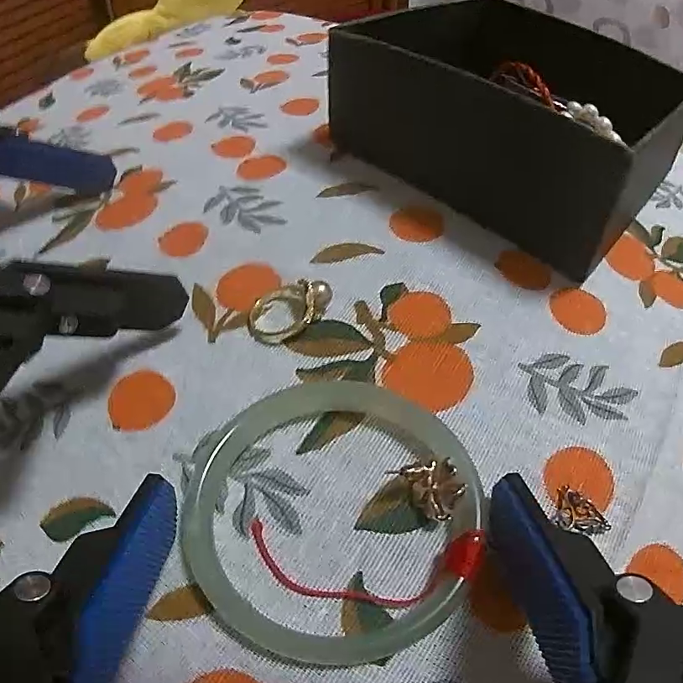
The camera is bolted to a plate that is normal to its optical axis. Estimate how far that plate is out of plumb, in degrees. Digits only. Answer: 51
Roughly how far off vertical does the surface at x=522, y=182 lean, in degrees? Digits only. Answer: 2
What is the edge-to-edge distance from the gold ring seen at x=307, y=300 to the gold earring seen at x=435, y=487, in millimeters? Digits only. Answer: 53
